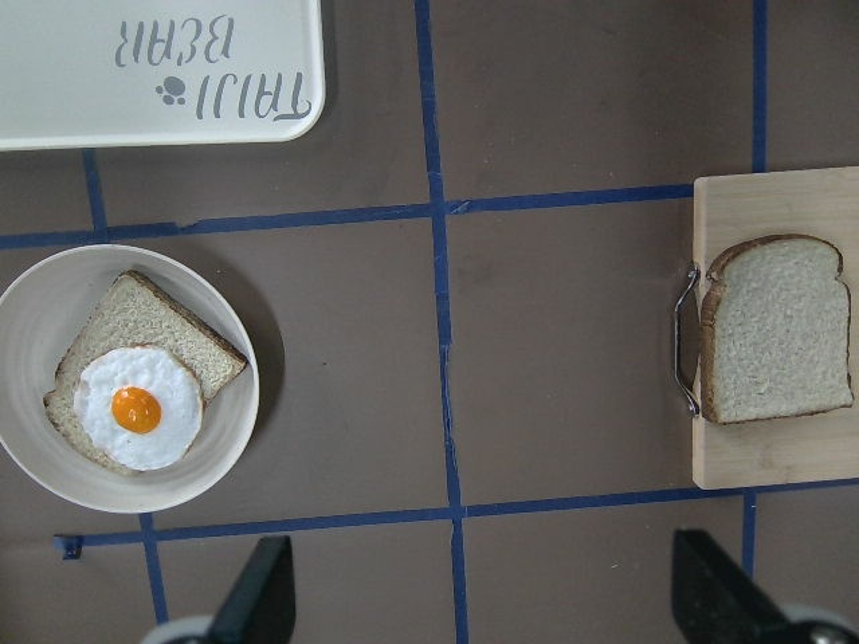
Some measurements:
Q1. Find the gripper-frame vertical offset from the pointing axis to the plate at (48,302).
A1. 1.6 in up.

Q2. What lateral offset separates the plate at (48,302) from the gripper's fingertips?
A2. 11.3 in to the left.

Q3. Distance the end effector must still advance to draw level with the plate at (48,302)?
A3. 11.5 in.

Q4. Compared with the jaws, is the bread at (776,302) on the left or the right?
A4. Right.

Q5. Tell me the distance from the camera to the bread at (776,302).
A5. 17.5 in.

Q6. What is the vertical displacement of the bread at (776,302) from the gripper axis in the tool frame?
A6. 1.6 in up.

